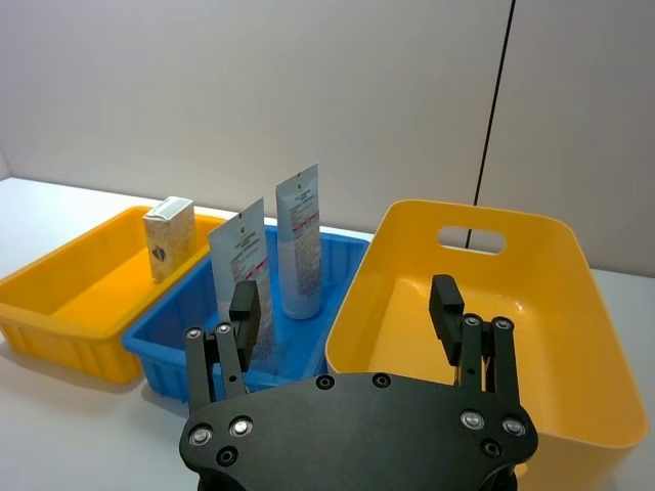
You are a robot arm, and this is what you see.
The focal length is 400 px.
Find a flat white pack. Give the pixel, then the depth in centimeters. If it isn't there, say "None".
x=242, y=255, 32 cm

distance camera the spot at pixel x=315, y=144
60 cm

